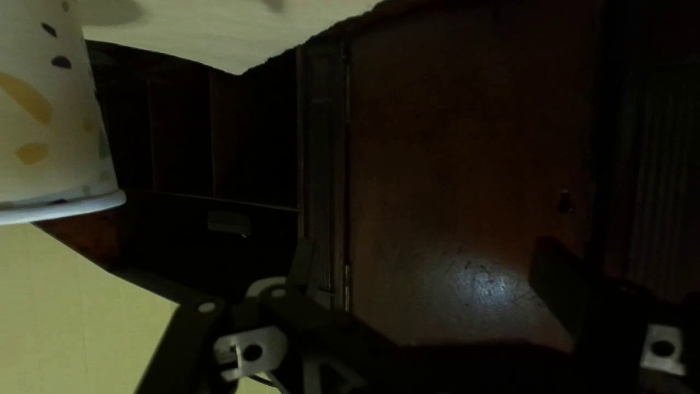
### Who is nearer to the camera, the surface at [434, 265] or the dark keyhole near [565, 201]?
the dark keyhole near [565, 201]

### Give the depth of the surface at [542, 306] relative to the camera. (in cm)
Somewhere near 20.1 cm.

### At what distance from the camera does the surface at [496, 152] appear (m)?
It's roughly 0.210 m from the lens.

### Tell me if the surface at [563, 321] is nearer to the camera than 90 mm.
no

